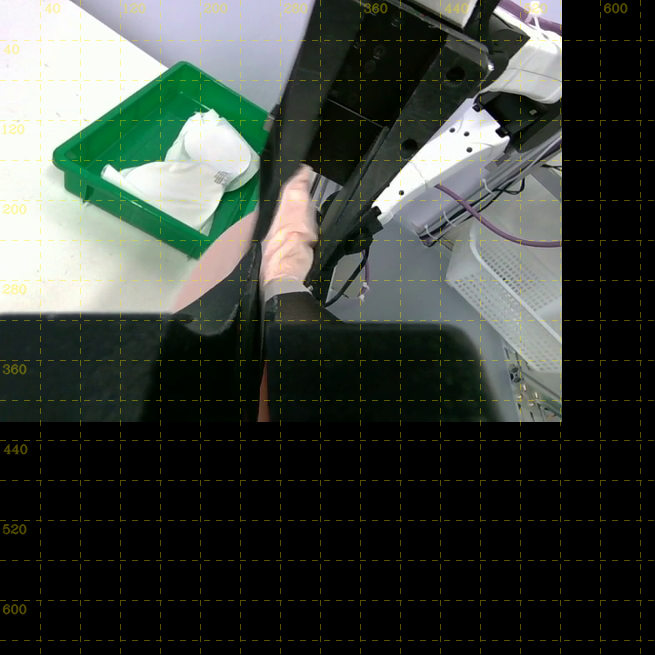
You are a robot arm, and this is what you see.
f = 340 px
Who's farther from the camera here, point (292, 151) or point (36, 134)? point (36, 134)
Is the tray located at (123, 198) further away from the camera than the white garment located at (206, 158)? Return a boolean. false
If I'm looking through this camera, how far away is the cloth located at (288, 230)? 15.1cm
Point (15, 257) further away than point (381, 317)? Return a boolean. false
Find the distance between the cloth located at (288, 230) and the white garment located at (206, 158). 43.7cm
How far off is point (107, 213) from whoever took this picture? 45.4cm
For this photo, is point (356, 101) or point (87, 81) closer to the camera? point (356, 101)
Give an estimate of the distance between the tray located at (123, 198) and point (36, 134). 18.5cm
